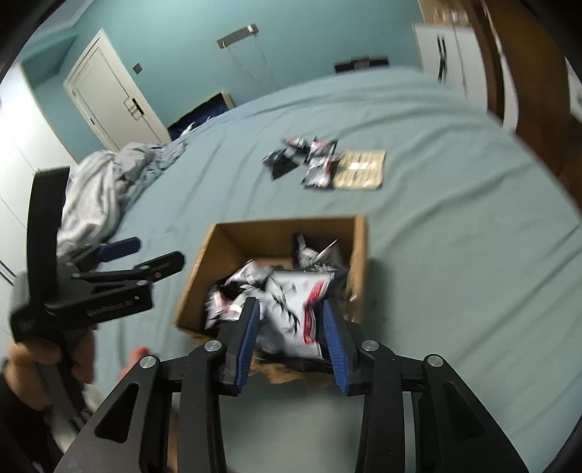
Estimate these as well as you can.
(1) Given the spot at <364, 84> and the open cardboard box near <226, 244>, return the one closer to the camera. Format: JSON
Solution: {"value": "open cardboard box near <226, 244>"}
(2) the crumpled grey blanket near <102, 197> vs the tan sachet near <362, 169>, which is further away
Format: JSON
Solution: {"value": "crumpled grey blanket"}
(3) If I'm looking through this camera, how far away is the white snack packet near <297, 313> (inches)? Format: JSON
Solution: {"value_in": 4.7}
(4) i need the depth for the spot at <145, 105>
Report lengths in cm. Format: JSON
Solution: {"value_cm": 151.3}
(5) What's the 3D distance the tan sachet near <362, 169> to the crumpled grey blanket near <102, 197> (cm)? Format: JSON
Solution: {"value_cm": 82.5}
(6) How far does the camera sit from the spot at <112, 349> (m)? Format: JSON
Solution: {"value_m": 0.291}
